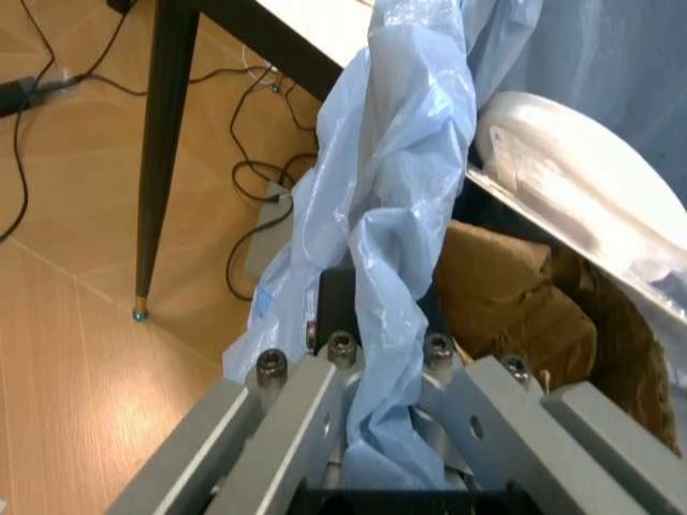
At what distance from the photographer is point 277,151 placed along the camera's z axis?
1202mm

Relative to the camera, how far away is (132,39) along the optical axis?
114.4 cm

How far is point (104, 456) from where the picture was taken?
74.5 centimetres

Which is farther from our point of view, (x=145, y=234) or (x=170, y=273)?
(x=170, y=273)

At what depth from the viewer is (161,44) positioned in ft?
1.355

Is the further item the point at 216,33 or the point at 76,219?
the point at 216,33

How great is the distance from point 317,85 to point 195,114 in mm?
971

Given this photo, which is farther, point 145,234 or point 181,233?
point 181,233

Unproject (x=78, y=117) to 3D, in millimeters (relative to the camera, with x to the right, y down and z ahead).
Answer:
(-749, -302, 988)

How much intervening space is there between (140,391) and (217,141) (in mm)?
609

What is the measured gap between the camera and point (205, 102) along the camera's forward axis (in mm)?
1162

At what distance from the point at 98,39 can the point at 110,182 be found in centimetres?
41.1

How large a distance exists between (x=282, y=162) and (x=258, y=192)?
13.4cm

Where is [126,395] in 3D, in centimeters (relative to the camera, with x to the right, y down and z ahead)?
(-49.6, 23.4, 79.8)

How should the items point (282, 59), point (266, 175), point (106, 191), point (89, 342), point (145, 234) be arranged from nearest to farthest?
point (282, 59), point (145, 234), point (89, 342), point (106, 191), point (266, 175)

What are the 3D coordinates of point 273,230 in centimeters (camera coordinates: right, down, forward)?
(-20.5, -6.5, 104.7)

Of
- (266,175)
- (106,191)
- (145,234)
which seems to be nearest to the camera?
(145,234)

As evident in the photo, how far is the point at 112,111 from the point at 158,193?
2.117 feet

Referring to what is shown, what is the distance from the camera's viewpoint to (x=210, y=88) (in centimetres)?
118.9

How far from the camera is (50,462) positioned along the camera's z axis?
28.00 inches

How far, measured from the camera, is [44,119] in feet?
3.118

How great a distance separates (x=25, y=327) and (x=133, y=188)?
351 mm

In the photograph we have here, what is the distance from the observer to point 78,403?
761 millimetres
